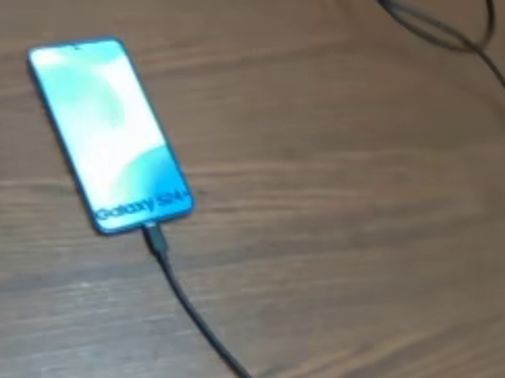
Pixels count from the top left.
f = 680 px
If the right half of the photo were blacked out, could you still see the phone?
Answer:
yes
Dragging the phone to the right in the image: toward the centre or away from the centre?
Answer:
toward the centre
